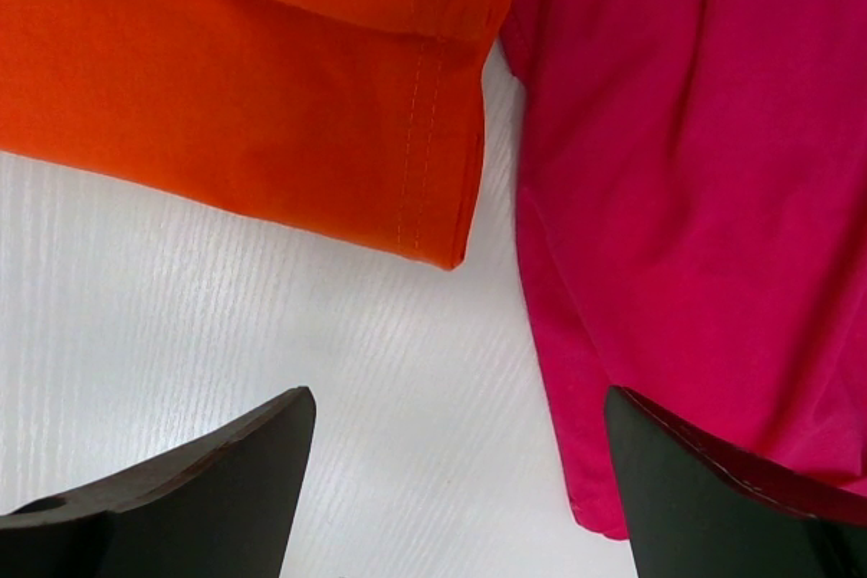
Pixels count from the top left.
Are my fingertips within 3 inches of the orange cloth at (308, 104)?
no

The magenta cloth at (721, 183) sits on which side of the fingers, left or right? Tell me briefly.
Right, as far as I can tell.

